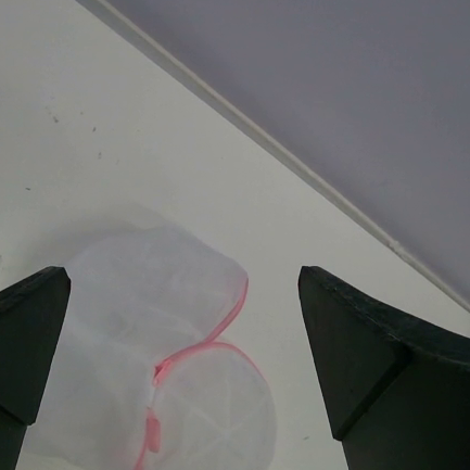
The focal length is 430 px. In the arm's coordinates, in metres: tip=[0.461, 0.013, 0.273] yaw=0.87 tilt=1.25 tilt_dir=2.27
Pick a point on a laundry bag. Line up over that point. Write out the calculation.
Laundry bag: pixel (154, 401)
Where the gripper would land: (54, 329)
Offset right in the image ≈ 0.094 m
Offset up in the image ≈ -0.060 m
Image right, in the arm's axes = (cos(yaw), sin(yaw)) = (cos(0.87), sin(0.87)) = (0.645, 0.764)
Image up, in the arm's axes = (-sin(yaw), cos(yaw)) = (-0.764, 0.645)
Move = offset right × image right + offset up × image up = 0.094 × (0.645, 0.764) + (-0.060) × (-0.764, 0.645) = (0.106, 0.033) m
New position = tip + move = (0.461, 0.013) + (0.106, 0.033) = (0.567, 0.046) m
Length of the move = √(0.106² + 0.033²) = 0.111 m
Lined up to begin with (within 0.02 m)? 0.111 ≥ 0.02, so no
